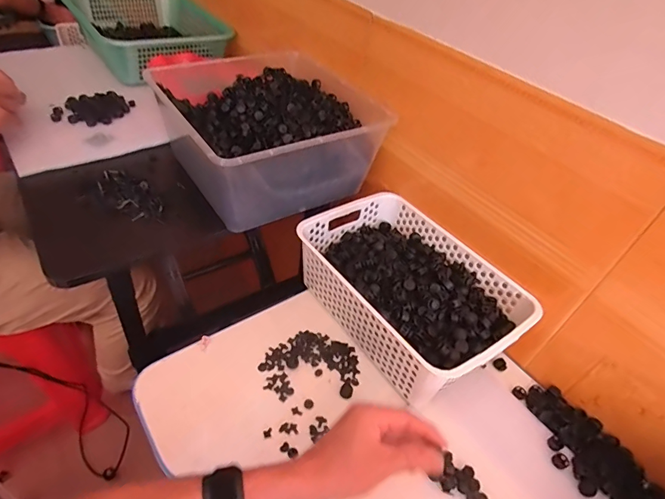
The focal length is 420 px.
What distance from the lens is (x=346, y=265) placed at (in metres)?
0.637

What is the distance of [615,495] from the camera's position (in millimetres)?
506

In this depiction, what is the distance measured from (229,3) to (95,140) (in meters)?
0.606

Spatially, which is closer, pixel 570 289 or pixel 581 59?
pixel 570 289

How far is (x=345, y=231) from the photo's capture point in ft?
2.326

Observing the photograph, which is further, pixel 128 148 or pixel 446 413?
pixel 128 148

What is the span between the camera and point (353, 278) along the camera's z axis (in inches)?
24.28

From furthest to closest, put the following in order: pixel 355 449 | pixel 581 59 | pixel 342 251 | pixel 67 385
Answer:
pixel 581 59, pixel 67 385, pixel 342 251, pixel 355 449

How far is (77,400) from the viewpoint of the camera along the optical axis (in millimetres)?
1017

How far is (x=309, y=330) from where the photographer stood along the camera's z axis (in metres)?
0.633

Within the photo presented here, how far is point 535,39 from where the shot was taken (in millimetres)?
1407

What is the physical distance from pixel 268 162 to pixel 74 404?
2.927ft

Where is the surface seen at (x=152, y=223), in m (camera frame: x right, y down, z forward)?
(-0.264, -0.038, 0.601)

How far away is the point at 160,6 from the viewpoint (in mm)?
1094

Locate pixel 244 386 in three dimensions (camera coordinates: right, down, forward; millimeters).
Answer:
(-119, 183, 556)

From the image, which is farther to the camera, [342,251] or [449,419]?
[342,251]

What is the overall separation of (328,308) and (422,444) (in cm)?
28.3

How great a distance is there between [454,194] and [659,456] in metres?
0.429

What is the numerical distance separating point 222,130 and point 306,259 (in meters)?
0.275

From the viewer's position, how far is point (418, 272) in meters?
0.631

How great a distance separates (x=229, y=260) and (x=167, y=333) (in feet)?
0.560

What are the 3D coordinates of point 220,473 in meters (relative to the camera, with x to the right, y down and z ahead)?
(-0.104, 0.205, 0.381)

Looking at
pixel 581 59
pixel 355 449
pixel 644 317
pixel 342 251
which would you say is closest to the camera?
pixel 355 449
